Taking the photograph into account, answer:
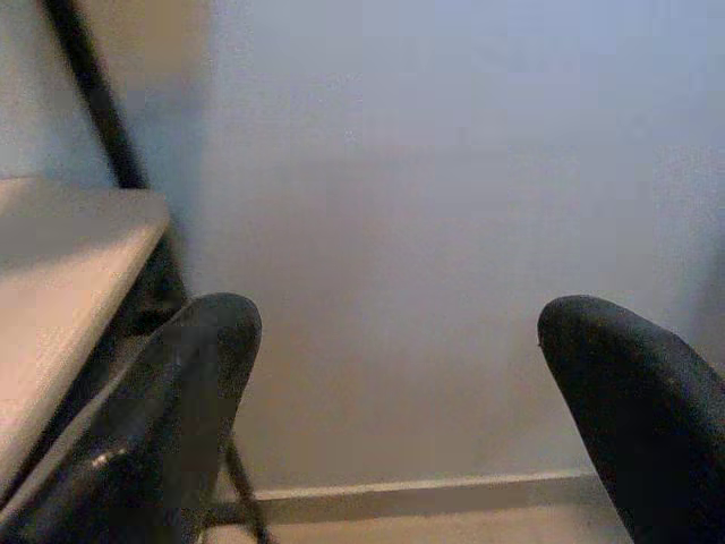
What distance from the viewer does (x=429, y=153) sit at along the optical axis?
0.448 meters

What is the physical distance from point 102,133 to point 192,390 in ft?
1.358

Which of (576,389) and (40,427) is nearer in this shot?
(576,389)

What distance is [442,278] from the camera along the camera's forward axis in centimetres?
54.4

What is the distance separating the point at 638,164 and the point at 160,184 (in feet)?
1.581

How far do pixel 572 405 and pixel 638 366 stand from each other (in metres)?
0.023

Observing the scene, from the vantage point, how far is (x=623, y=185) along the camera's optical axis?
48.3 centimetres

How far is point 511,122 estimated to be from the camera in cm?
43.5

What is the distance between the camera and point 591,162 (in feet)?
1.528

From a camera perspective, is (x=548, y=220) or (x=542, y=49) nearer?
(x=542, y=49)

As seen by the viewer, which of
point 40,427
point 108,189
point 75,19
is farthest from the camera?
point 108,189

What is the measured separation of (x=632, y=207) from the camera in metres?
0.501

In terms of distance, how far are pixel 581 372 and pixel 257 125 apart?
394 mm

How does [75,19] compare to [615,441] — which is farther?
[75,19]

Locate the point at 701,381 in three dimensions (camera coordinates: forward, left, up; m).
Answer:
(0.064, -0.047, -0.015)

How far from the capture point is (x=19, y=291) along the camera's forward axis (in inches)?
11.62

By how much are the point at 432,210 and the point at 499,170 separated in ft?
0.256

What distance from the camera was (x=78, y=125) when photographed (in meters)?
0.408

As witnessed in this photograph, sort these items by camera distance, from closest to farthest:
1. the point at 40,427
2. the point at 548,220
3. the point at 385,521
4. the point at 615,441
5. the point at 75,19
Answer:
the point at 615,441, the point at 40,427, the point at 75,19, the point at 548,220, the point at 385,521

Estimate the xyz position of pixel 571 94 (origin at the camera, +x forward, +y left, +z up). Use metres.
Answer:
(0.422, -0.187, 0.165)

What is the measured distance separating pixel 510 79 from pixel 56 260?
0.396 metres

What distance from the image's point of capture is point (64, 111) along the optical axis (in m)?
0.401

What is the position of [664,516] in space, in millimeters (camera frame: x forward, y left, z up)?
(67, -43, -35)
